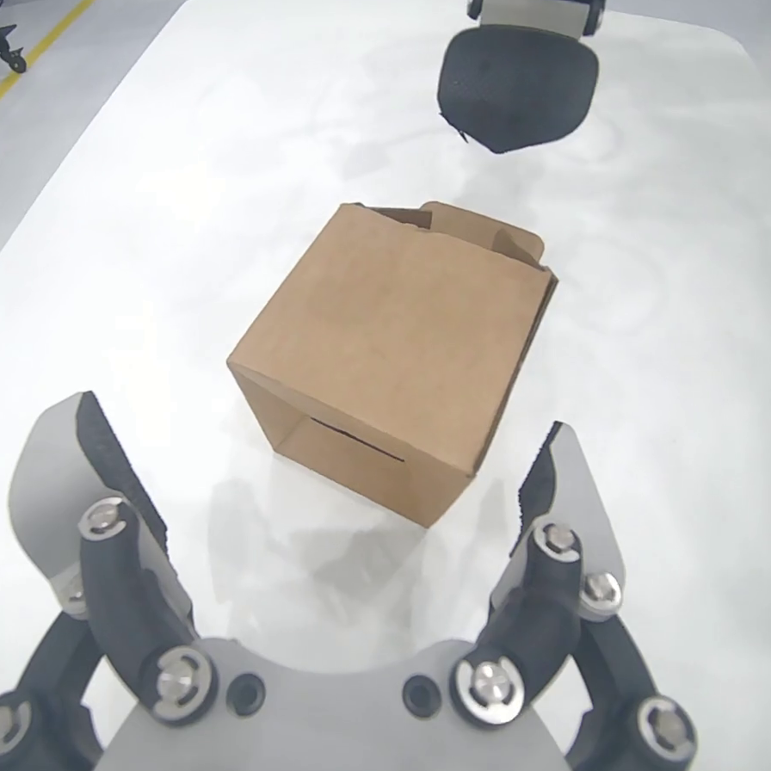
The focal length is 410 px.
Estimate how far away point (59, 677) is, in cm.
7.2
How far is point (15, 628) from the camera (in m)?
0.17
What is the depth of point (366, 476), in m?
0.16
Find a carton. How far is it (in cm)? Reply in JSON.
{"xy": [376, 371], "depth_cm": 12.5}
